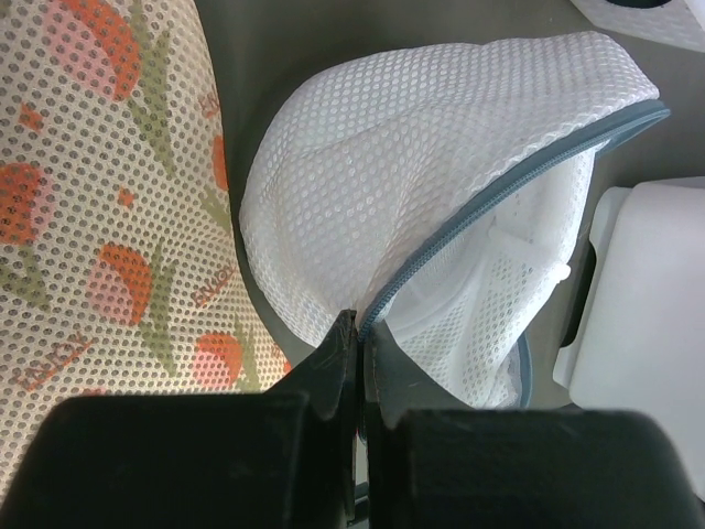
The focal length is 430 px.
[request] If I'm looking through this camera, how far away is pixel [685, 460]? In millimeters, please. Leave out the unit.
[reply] 346
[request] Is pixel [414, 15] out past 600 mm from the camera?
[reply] No.
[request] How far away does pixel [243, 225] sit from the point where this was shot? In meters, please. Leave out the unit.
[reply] 0.174
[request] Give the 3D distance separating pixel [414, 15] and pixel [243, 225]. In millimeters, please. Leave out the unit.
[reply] 148
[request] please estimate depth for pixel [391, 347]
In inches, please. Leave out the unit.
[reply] 4.2
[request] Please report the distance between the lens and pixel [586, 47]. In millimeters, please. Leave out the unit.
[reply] 138
